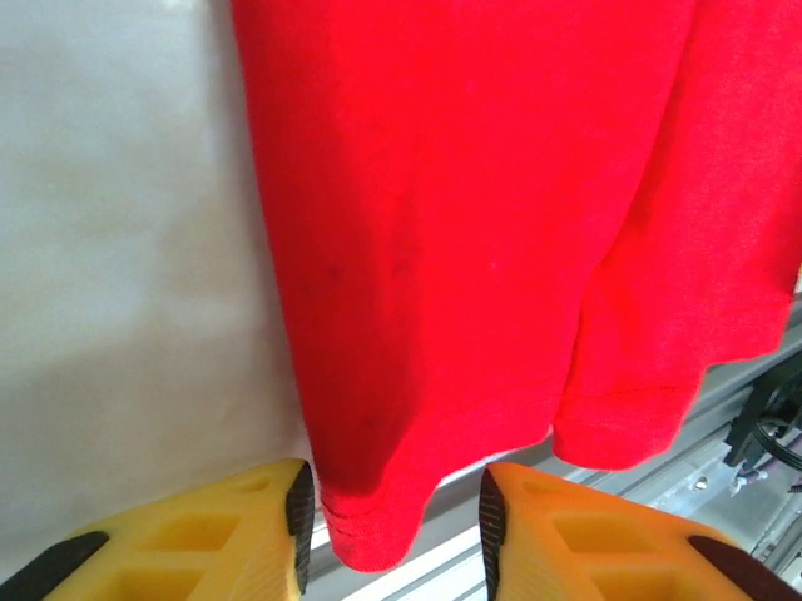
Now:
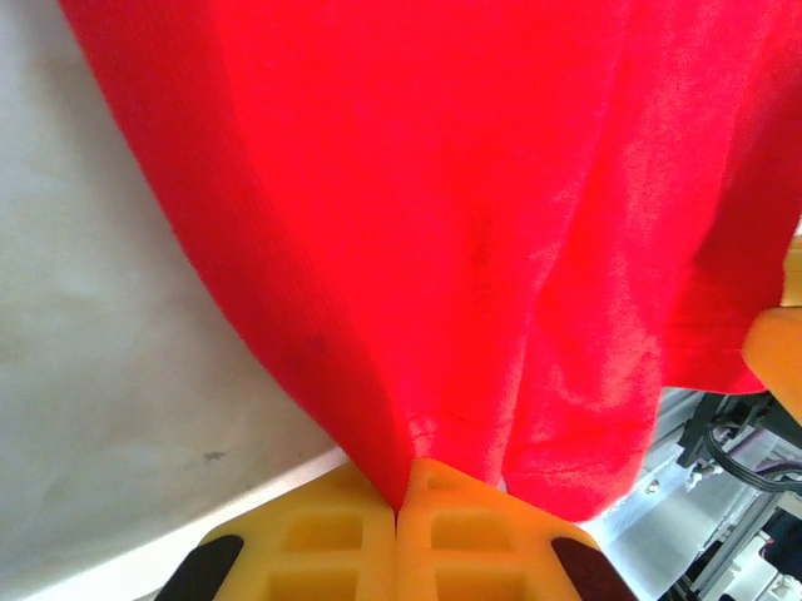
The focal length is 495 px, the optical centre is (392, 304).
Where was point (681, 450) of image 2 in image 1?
[728, 448]
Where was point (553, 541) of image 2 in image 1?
on the gripper
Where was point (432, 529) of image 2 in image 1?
on the gripper
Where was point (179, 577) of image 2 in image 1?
on the gripper
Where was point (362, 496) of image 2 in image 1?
on the gripper
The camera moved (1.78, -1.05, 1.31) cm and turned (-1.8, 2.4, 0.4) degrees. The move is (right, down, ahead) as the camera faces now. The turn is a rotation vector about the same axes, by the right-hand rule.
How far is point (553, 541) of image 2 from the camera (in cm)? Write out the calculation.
Same point in image 1: it moves with the camera, so can't triangulate
Depth by eye ~ 6.3 cm
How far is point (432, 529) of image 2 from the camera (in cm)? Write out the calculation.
Same point in image 1: it moves with the camera, so can't triangulate
Depth by eye ~ 7.0 cm
